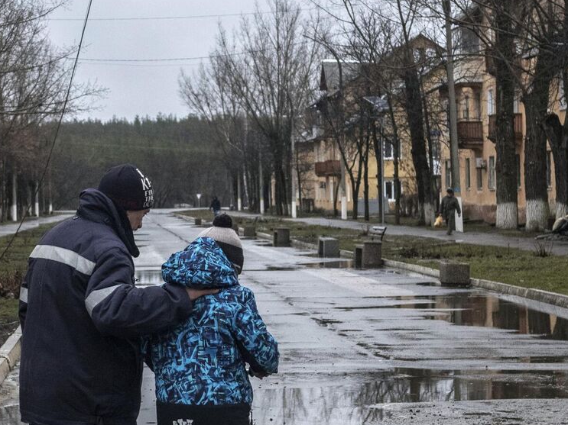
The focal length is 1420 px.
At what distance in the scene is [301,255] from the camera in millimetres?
41264

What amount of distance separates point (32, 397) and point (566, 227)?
4149cm

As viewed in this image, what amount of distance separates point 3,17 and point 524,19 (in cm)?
2384

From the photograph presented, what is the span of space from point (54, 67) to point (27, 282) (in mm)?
58826

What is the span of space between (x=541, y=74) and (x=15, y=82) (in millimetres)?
27276

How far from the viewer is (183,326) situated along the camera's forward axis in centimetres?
559

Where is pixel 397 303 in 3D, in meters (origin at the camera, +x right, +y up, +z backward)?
(1.80, -1.46, -23.00)

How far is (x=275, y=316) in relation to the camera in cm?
2064

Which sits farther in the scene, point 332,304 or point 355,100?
point 355,100

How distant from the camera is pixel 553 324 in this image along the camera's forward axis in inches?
763

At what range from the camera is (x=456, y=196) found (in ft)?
179

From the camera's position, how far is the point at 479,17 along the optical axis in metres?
49.8

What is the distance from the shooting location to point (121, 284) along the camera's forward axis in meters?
5.49

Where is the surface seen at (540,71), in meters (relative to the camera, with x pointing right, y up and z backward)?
(7.69, 4.25, -44.19)

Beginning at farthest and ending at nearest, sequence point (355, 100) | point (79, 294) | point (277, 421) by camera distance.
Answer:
1. point (355, 100)
2. point (277, 421)
3. point (79, 294)

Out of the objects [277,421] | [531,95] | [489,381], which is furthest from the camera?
[531,95]

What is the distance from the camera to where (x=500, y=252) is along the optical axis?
3686cm

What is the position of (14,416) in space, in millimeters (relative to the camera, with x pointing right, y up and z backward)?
(-2169, -1647, -11268)

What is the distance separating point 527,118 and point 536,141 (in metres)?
0.82

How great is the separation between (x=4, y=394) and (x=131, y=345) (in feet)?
23.8

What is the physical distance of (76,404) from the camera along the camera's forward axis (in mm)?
5521

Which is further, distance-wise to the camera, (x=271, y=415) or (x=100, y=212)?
(x=271, y=415)

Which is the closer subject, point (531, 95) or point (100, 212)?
point (100, 212)
